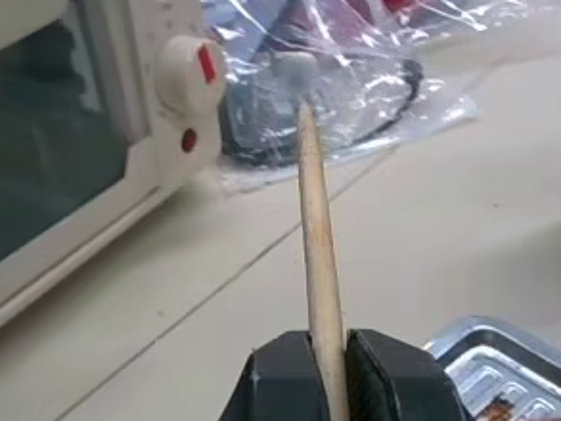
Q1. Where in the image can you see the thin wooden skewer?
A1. <316, 234>

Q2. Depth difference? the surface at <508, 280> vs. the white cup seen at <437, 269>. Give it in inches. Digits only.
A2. white cup not visible

